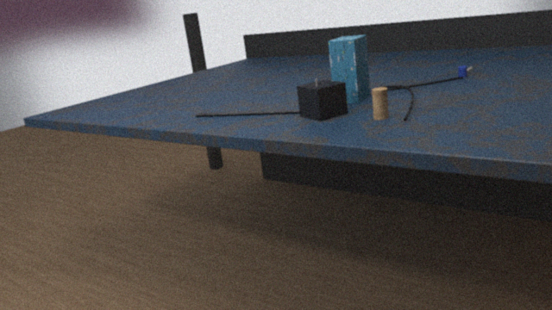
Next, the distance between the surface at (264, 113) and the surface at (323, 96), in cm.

18.4 cm.

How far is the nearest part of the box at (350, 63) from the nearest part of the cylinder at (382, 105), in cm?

13.9 cm.

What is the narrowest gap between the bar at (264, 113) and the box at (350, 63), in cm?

7.4 cm.

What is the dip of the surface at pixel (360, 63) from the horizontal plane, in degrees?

90 degrees.

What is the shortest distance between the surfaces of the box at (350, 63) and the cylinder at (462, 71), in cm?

27.0 cm.

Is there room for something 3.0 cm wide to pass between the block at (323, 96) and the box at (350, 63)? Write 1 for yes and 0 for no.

1

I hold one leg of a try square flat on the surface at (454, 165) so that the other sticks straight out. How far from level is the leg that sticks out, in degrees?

0 degrees.

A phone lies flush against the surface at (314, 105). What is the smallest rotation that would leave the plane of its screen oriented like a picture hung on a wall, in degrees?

0 degrees.

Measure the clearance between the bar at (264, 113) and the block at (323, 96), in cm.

0.9 cm.

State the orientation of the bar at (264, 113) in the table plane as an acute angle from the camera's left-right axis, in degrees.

21 degrees.

